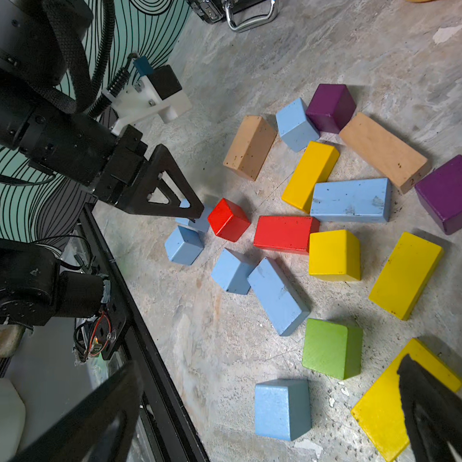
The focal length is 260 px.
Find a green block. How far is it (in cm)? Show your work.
Location: (331, 348)
Endpoints: (303, 346), (361, 354)
Size in the image = √((361 − 303)² + (354 − 346)²) = 59 px
True size ≈ 4.0 cm
Distance from the camera = focal length × true size ÷ size in the image = 260 × 4.0 ÷ 59 = 17.6 cm
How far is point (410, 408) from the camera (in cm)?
9.0
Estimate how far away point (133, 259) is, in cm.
40.5
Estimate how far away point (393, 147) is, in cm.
19.8
